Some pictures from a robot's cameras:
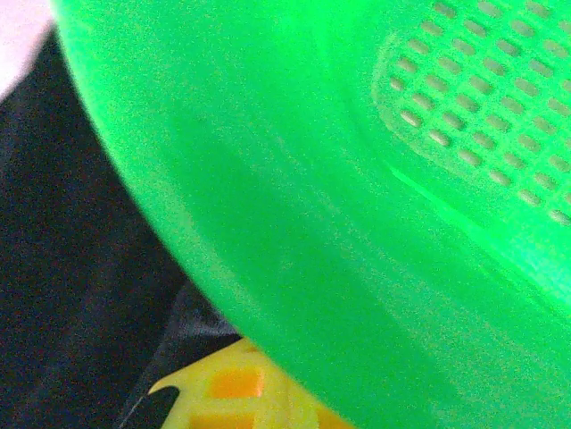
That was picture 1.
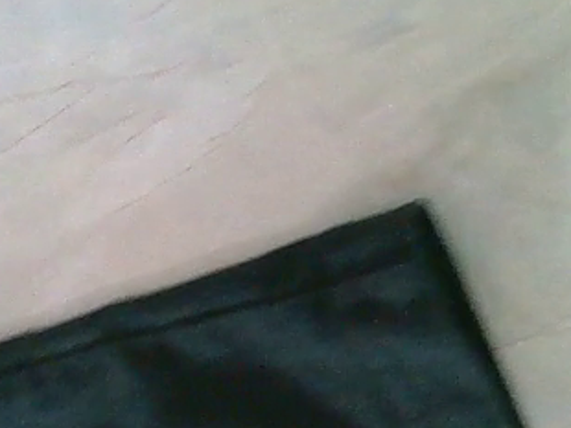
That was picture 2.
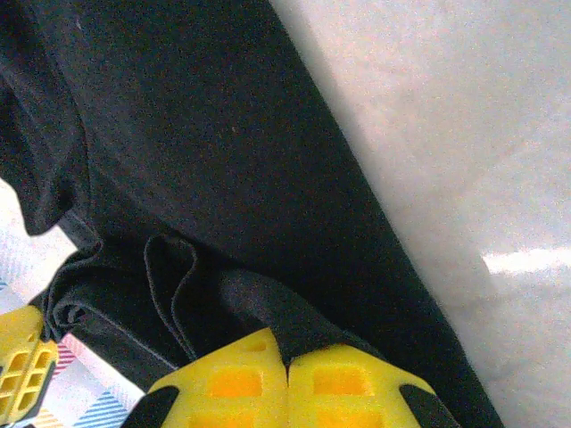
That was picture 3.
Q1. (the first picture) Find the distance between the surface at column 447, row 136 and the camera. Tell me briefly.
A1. Maybe 0.12 meters.

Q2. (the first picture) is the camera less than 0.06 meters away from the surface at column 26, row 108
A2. no

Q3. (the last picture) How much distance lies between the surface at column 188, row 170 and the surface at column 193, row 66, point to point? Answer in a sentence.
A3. The distance is about 0.04 meters.

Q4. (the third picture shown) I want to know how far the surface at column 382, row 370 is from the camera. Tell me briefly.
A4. Estimated at 0.07 meters.

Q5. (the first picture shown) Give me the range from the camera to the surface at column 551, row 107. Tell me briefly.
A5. Maybe 0.11 meters.

